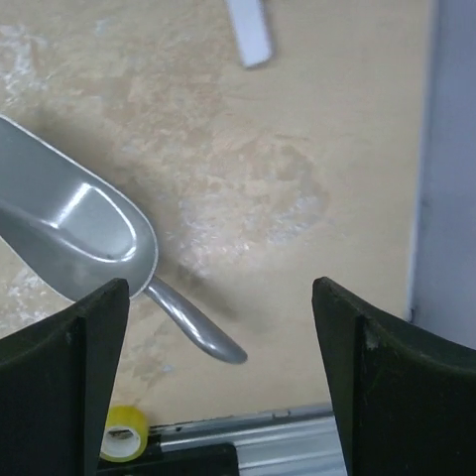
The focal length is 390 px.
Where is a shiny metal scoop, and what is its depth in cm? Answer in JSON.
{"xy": [78, 232], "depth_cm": 28.3}
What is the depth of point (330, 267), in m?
0.315
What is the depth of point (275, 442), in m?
0.364
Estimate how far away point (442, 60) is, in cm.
27.1
